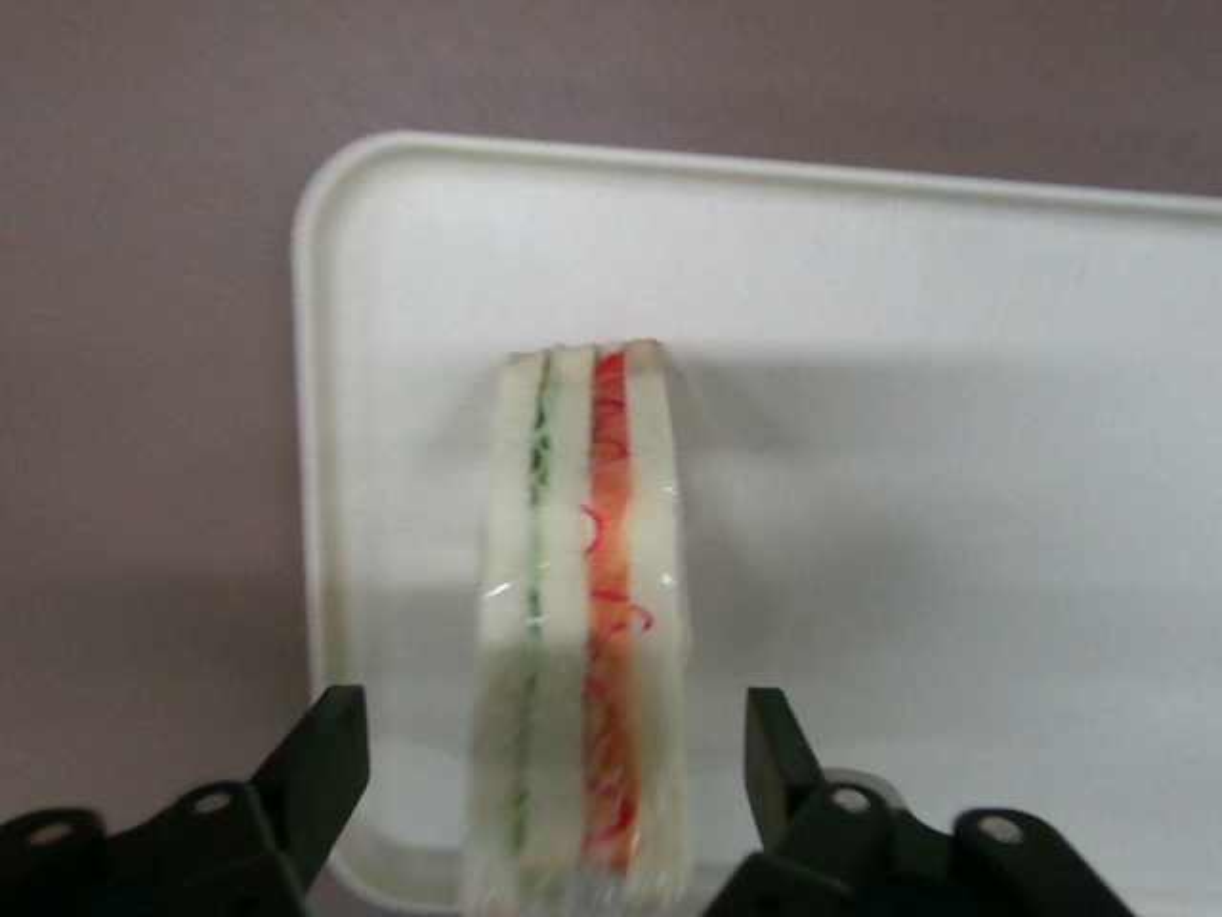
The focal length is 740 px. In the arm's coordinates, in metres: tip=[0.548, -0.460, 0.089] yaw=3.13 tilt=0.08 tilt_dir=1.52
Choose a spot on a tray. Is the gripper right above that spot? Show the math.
Tray: at (919, 384)
Going straight down, the gripper lands at: (561, 705)
Error right in the image: about 0.110 m
Error up in the image: about 0.057 m
Image right, in the arm's axes = (cos(yaw), sin(yaw)) = (cos(3.13), sin(3.13)) = (-1.000, 0.012)
Image up, in the arm's axes = (-sin(yaw), cos(yaw)) = (-0.012, -1.000)
Move = error right * image right + error up * image up = 0.110 * (-1.000, 0.012) + 0.057 * (-0.012, -1.000) = (-0.111, -0.056) m
Goal = tip + move = (0.548, -0.460) + (-0.111, -0.056) = (0.437, -0.516) m
Length of the move = sqrt((-0.111)^2 + (-0.056)^2) = 0.124 m
Lined up (within 0.02 m)? 0.124 >= 0.02, so no
